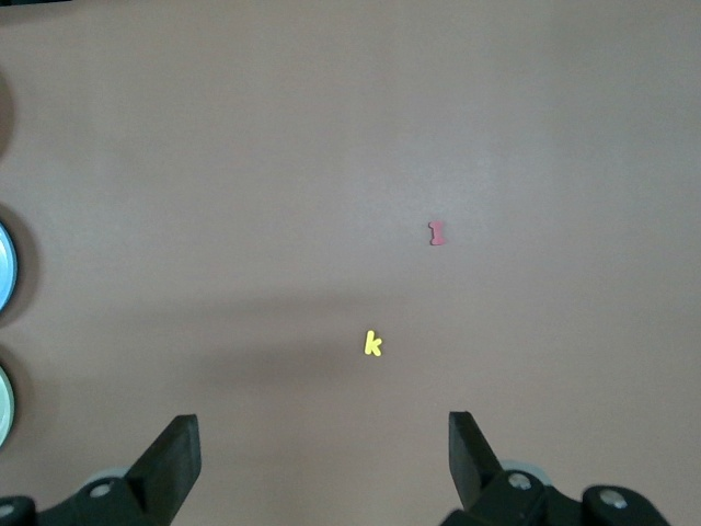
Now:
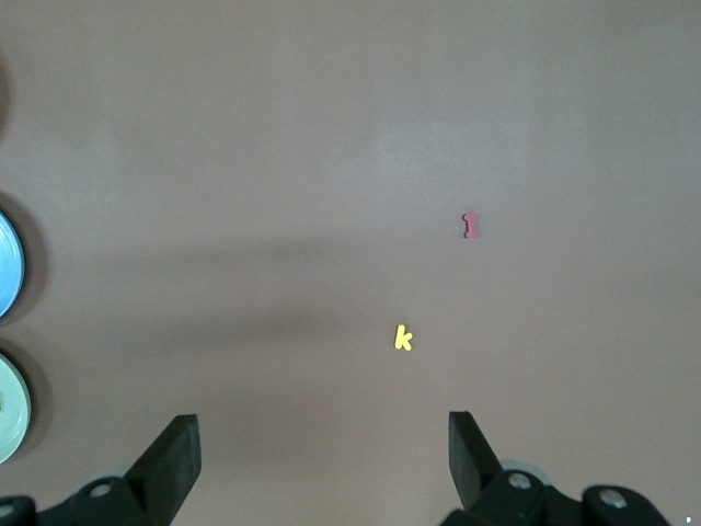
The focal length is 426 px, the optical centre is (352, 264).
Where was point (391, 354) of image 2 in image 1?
[361, 360]
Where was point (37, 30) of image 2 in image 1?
[42, 59]
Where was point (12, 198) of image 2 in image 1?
[10, 209]
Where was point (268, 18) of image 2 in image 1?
[246, 44]
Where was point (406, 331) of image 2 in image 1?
[376, 336]
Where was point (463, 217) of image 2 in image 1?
[429, 225]
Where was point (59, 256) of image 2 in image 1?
[50, 263]
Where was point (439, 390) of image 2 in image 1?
[410, 397]
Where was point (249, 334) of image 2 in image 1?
[224, 339]
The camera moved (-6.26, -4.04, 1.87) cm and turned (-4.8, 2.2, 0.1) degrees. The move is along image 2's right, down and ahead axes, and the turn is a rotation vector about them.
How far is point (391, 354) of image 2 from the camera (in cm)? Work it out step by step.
Same point in image 1: (361, 360)
Lens distortion: small
Corrected for the turn = (361, 360) rotated by (4.8, -2.2, -0.1) degrees = (345, 323)
Shift in x = 345 - 391 = -46 px
Pixels from centre = 345 - 352 = -7 px
Depth = (focal length * move right - pixels from centre * move ahead) / shift = (426 * (-6.26) - (-7) * 1.87) / (-46) = (-2666.76 - (-13.09)) / (-46) = -2653.67 / (-46) = 57.7 cm
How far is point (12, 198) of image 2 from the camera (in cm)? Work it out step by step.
Same point in image 1: (10, 209)
Lens distortion: small
Corrected for the turn = (10, 209) rotated by (4.8, -2.2, -0.1) degrees = (-23, 170)
Shift in x = -23 - 12 = -35 px
Pixels from centre = -23 - 352 = -375 px
Depth = (focal length * move right - pixels from centre * move ahead) / shift = (426 * (-6.26) - (-375) * 1.87) / (-35) = (-2666.76 - (-701.25)) / (-35) = -1965.51 / (-35) = 56.2 cm
